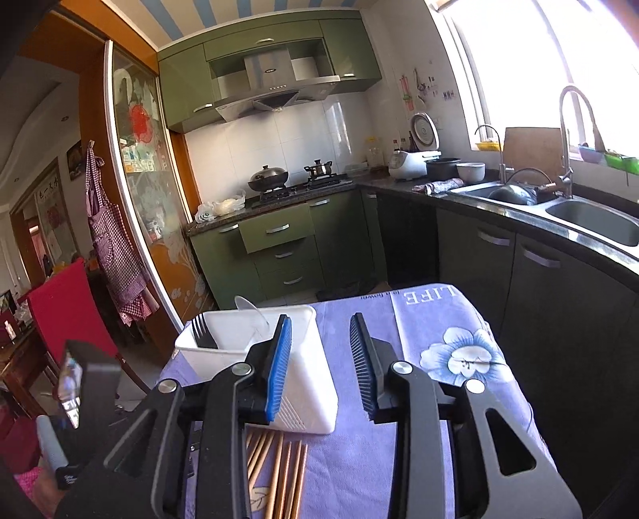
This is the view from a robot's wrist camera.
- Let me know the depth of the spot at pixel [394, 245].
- 1.39 m.
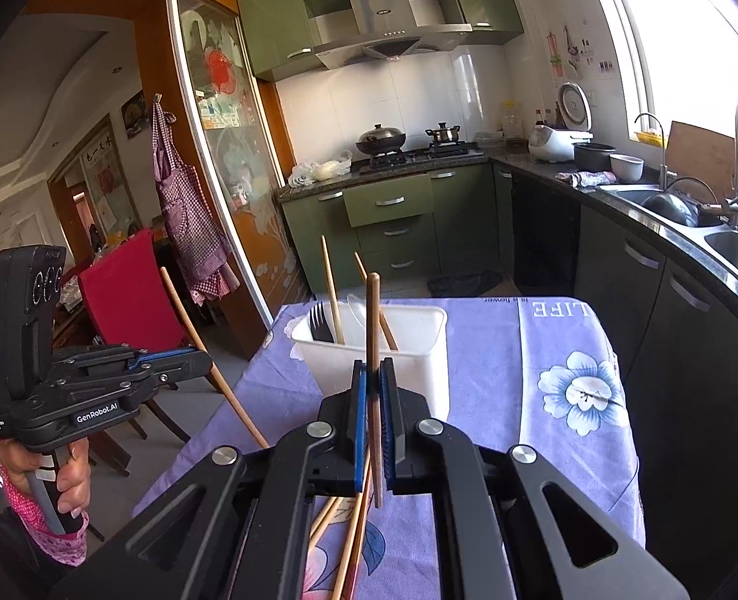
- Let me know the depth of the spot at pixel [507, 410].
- 0.33 m.
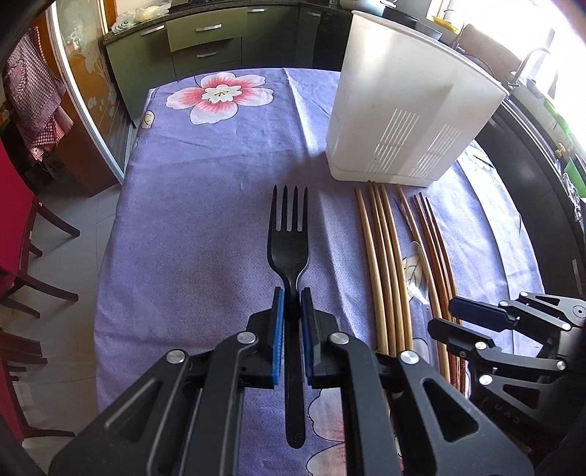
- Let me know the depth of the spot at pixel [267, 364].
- 0.07 m.
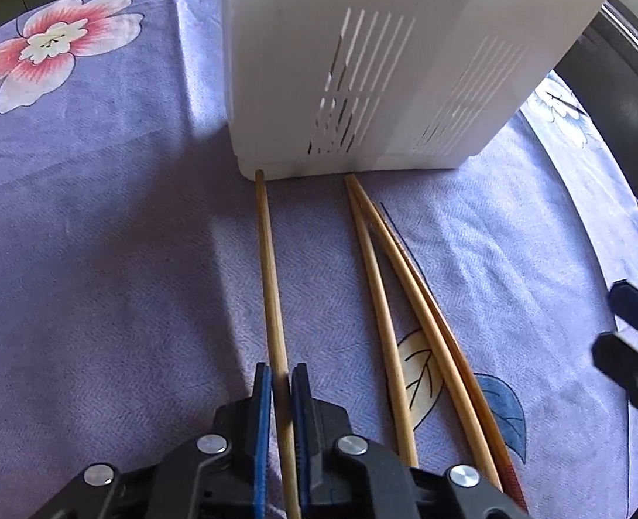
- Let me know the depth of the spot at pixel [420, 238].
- 0.18 m.
